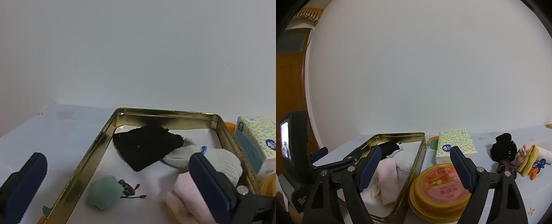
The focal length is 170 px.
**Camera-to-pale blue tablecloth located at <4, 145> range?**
about 25.0cm

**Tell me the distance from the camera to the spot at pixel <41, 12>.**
about 33.7cm

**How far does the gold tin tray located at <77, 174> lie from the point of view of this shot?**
about 16.0cm

